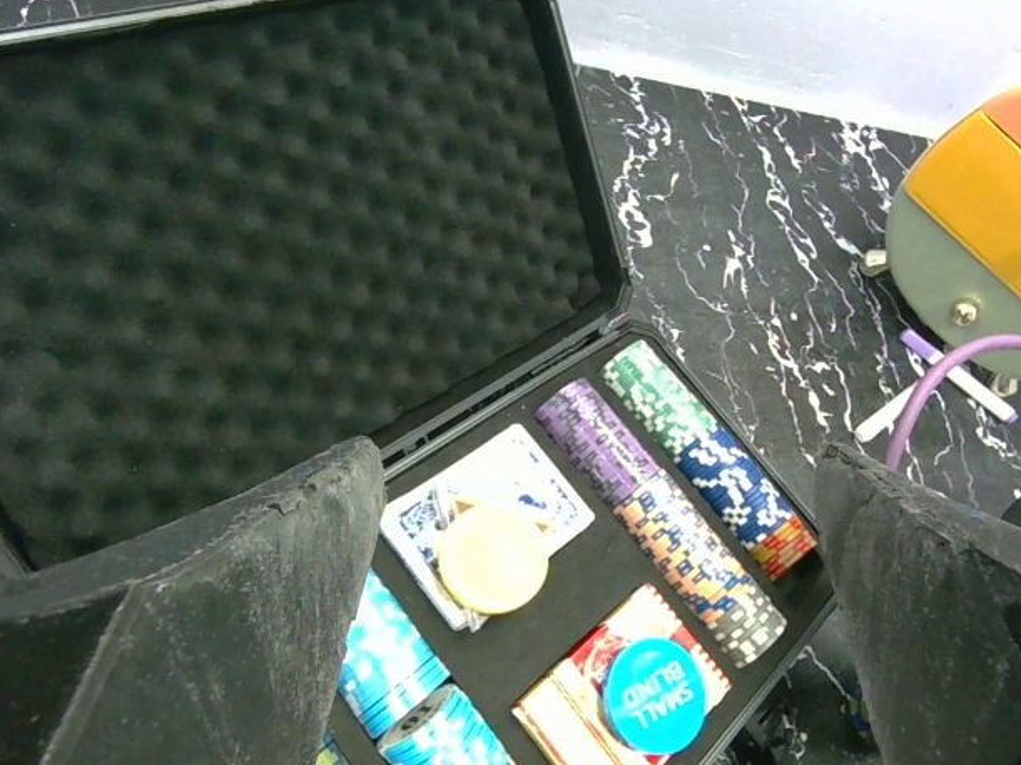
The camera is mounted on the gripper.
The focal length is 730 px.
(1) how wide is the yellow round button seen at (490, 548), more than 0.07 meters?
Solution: No.
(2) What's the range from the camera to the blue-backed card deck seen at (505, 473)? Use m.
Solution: 0.368 meters.
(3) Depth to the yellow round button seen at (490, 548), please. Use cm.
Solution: 32.9 centimeters.
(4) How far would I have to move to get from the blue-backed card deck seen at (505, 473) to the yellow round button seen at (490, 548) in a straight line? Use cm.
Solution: 4.8 centimeters.
